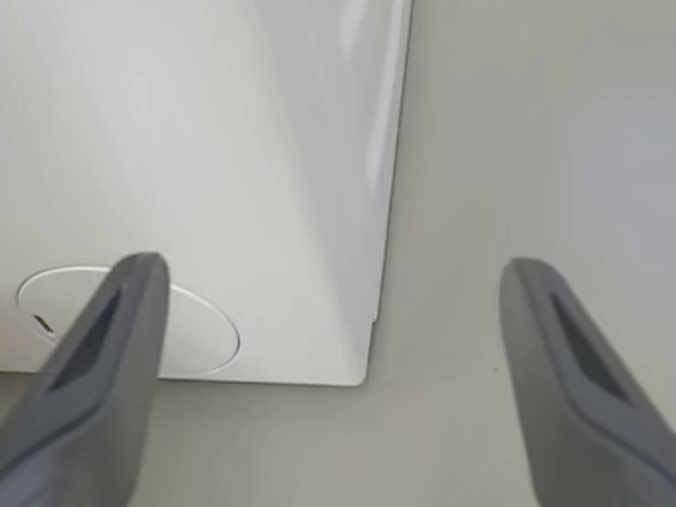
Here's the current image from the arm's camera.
Q: the point at <391, 499> further from lens than the point at <343, 208>
Write 1 for yes and 0 for no.
A: 1
Q: Note to self: check how much farther the point at <524, 196> is from the camera than the point at <418, 473>. Roughly is fine.
A: 82 mm
Q: depth from camera for the point at <233, 497>
Roughly is fine.
A: 442 mm
Q: Which is nearer to us in this shot, the point at <77, 225> or the point at <344, 456>?
A: the point at <77, 225>
Q: I want to know how far the point at <343, 208> is from the point at <524, 196>. Roughly is fine.
A: 189 mm
